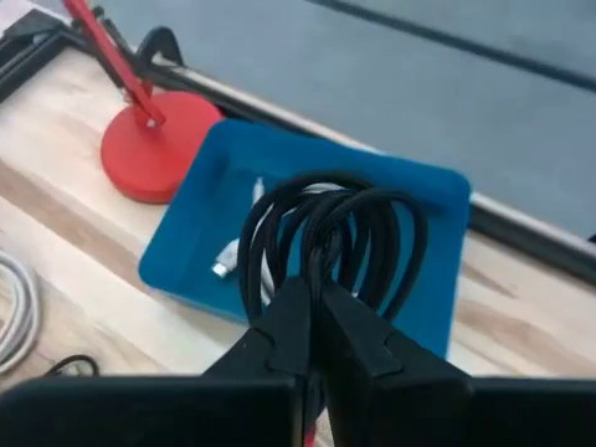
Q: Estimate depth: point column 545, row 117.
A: around 164.3cm
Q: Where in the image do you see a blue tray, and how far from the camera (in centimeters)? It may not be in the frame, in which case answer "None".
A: column 446, row 255, 36.5cm
